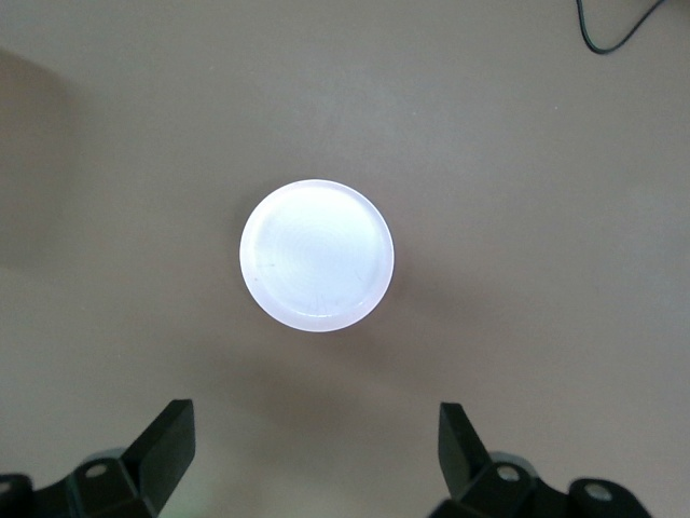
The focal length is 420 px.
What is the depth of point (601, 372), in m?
0.53
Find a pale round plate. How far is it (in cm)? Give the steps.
Pixel: (317, 243)
Edges: (262, 201), (371, 310)
Size in the image = √((371 − 262)² + (310 − 201)²) = 154 px
True size ≈ 18.6 cm
Distance from the camera = focal length × true size / size in the image = 420 × 18.6 / 154 = 50.7 cm
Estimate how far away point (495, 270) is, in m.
0.51
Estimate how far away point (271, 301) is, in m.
0.52
